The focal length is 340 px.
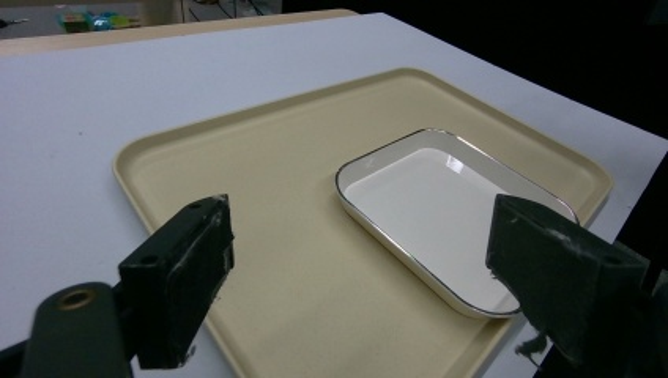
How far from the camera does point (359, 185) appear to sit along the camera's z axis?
0.976ft

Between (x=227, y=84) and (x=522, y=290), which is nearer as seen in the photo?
(x=522, y=290)

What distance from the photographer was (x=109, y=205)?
0.237 metres

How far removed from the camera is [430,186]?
12.28 inches

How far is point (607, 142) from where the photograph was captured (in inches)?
15.89

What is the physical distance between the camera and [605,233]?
0.285 metres

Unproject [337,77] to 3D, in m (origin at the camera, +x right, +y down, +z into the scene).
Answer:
(0.005, -0.142, 0.436)

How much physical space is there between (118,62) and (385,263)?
36.7 cm

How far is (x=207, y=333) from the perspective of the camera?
0.183 m

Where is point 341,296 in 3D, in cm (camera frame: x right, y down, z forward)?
(0.4, 6.7, 21.4)

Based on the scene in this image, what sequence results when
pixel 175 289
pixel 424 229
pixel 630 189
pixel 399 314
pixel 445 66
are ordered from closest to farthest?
pixel 175 289 → pixel 399 314 → pixel 424 229 → pixel 630 189 → pixel 445 66

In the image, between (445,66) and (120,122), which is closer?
(120,122)

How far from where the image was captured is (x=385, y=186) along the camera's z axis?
0.301 metres

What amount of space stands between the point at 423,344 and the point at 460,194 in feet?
0.500

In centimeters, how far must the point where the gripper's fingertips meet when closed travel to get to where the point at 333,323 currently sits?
11.2

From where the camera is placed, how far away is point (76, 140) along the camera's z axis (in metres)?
0.278

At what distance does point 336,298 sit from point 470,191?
173 mm

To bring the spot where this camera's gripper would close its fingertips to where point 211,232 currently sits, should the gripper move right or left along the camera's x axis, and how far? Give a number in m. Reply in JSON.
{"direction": "left", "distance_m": 0.040}

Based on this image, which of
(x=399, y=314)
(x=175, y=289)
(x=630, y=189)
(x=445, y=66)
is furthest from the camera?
(x=445, y=66)

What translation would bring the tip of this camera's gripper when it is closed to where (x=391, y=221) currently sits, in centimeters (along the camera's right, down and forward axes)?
(3.5, 1.8, 15.6)

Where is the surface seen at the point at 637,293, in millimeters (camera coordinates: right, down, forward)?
(55, 19, 62)

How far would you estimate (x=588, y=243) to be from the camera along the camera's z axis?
0.069 m

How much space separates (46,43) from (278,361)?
515 millimetres

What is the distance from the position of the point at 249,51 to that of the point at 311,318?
384 mm

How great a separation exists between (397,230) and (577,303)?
0.196 m

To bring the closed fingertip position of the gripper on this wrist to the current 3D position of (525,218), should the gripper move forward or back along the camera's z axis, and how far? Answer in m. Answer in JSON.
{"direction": "back", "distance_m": 0.032}
